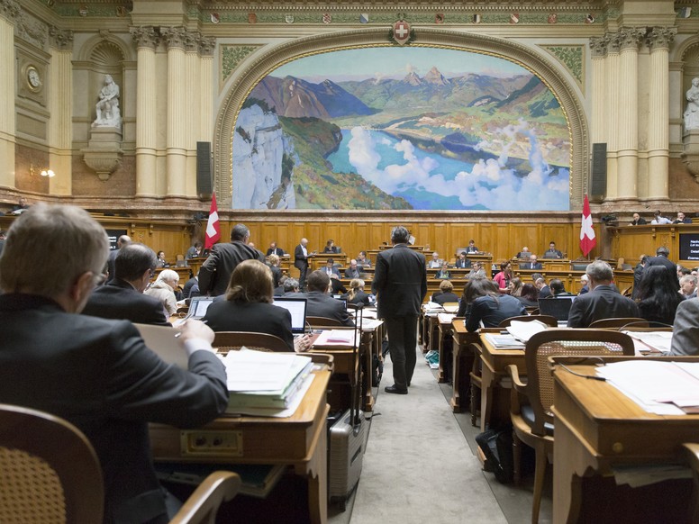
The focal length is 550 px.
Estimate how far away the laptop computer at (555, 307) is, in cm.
489.5
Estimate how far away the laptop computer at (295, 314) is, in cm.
376.2
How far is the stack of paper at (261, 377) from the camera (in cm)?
164.0
